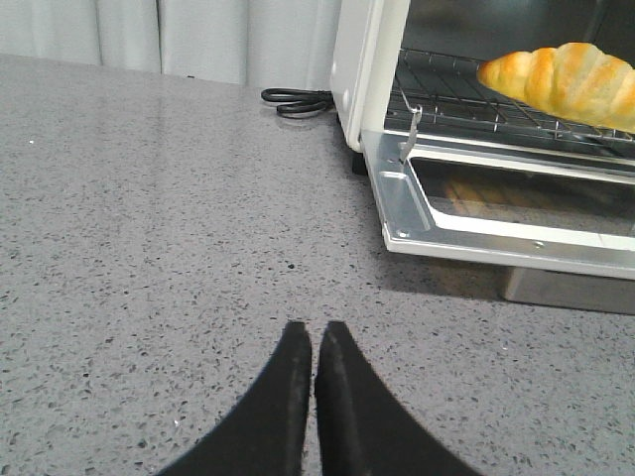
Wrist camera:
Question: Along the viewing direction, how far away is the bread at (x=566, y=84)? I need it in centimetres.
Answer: 34.1 centimetres

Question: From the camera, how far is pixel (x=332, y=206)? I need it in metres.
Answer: 0.350 metres

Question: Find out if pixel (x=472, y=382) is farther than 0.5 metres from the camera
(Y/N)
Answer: N

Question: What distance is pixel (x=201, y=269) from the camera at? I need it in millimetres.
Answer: 261 millimetres

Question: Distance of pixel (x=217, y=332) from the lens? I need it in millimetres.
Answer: 221 millimetres

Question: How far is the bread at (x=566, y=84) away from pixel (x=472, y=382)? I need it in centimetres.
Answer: 23.1 centimetres

